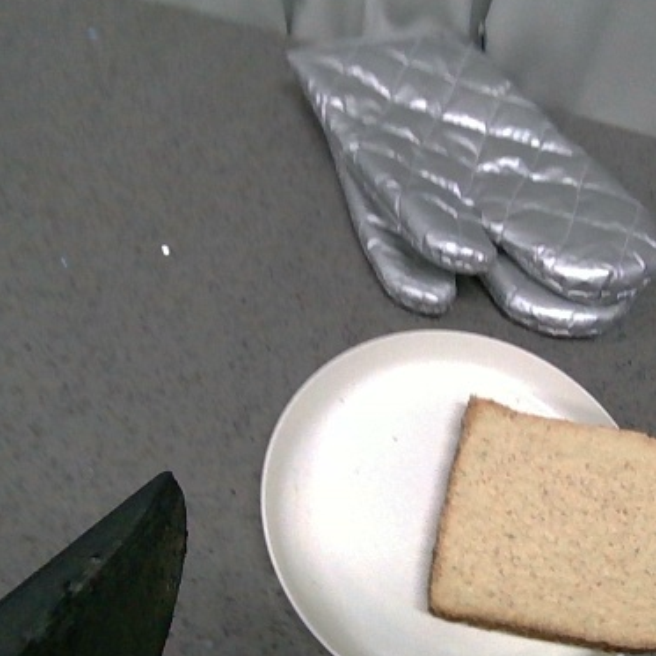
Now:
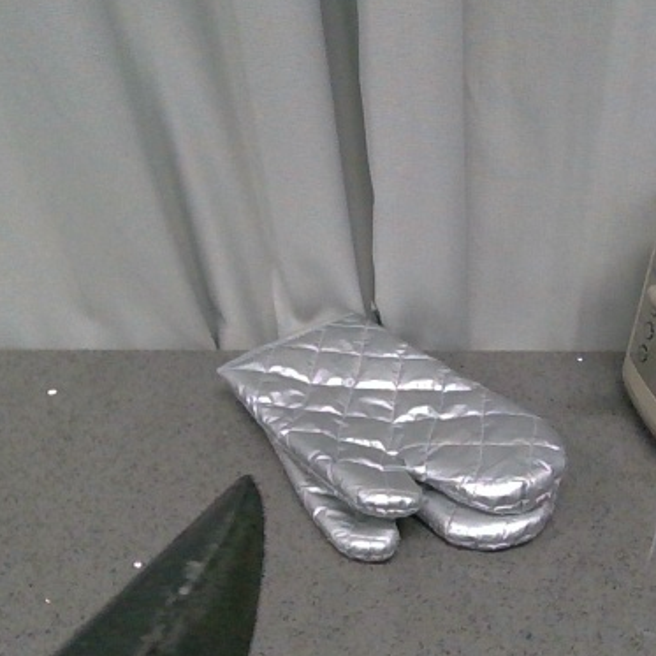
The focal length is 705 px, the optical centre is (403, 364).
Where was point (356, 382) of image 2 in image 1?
[442, 112]
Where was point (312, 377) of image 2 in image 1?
[394, 92]
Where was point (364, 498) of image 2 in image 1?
[432, 242]
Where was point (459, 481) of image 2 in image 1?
[539, 251]
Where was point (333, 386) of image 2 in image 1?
[416, 109]
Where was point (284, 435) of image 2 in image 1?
[351, 149]
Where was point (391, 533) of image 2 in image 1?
[448, 288]
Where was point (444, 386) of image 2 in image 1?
[542, 142]
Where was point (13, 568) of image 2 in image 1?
[29, 219]
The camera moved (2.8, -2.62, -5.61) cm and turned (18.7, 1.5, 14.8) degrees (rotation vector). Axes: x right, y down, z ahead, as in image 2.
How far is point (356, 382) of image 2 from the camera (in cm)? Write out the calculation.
Match in image 1: (442, 112)
Lens distortion: small
Without the rotation = (442, 112) rotated by (-18.7, -1.5, -14.8) degrees = (389, 351)
Shift in x = 389 - 356 = 33 px
Pixels from centre = 389 - 403 = -14 px
Depth = (focal length * move right - pixels from centre * move ahead) / shift = (705 * 2.8 - (-14) * (-5.61)) / 33 = (1974 - 78.54) / 33 = 1895.46 / 33 = 57.4 cm
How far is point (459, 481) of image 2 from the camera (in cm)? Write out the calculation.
Match in image 1: (539, 251)
Lens distortion: small
Without the rotation = (539, 251) rotated by (-18.7, -1.5, -14.8) degrees = (516, 452)
Shift in x = 516 - 459 = 57 px
Pixels from centre = 516 - 403 = 113 px
Depth = (focal length * move right - pixels from centre * move ahead) / shift = (705 * 2.8 - 113 * (-5.61)) / 57 = (1974 - (-633.93)) / 57 = 2607.93 / 57 = 45.8 cm
